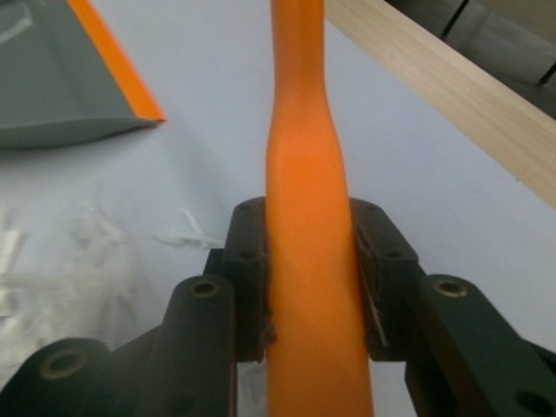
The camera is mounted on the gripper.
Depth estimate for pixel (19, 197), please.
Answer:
Its depth is about 18.6 centimetres.
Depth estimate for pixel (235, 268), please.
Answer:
Its depth is about 7.7 centimetres.
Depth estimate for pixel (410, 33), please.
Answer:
Its depth is about 34.0 centimetres.
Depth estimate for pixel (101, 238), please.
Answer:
Its depth is about 17.7 centimetres.
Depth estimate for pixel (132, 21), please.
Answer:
Its depth is about 28.1 centimetres.
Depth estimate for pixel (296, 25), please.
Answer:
Its depth is about 8.2 centimetres.
